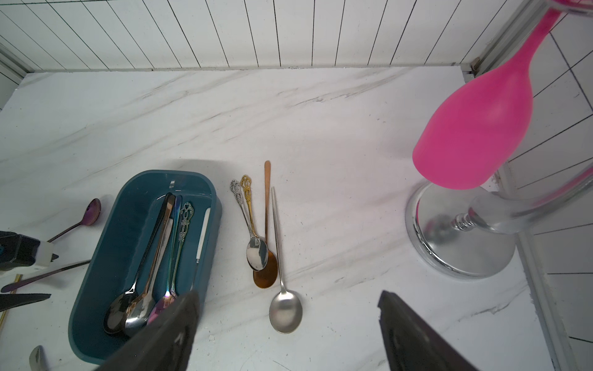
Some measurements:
Give me the fingertip distance to the storage box at pixel <128, 231>. In metres, please. around 0.369 m
